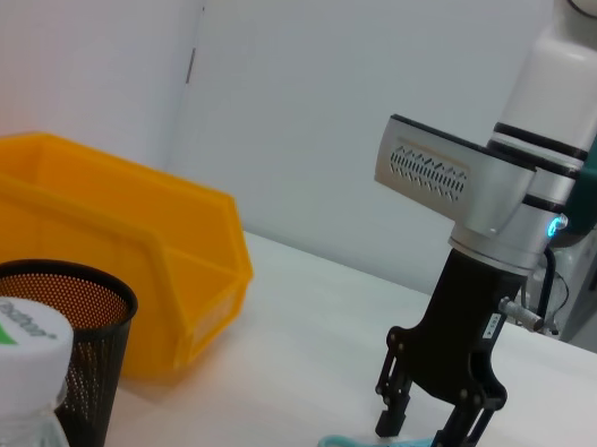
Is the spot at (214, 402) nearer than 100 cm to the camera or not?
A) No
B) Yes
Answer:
B
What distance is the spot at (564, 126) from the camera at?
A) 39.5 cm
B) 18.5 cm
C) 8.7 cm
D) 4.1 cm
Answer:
A
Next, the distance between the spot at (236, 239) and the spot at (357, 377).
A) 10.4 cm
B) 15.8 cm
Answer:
B
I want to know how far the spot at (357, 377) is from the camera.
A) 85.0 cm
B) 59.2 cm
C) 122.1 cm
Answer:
B
